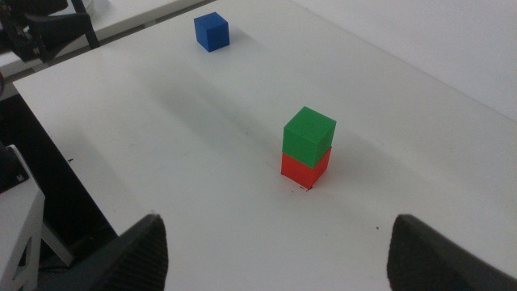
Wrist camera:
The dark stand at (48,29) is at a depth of 398 millimetres.
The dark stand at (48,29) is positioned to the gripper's left.
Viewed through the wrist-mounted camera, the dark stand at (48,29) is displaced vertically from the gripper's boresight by 55 millimetres up.
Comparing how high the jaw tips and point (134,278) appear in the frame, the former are higher.
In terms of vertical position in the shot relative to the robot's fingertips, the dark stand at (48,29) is further up.
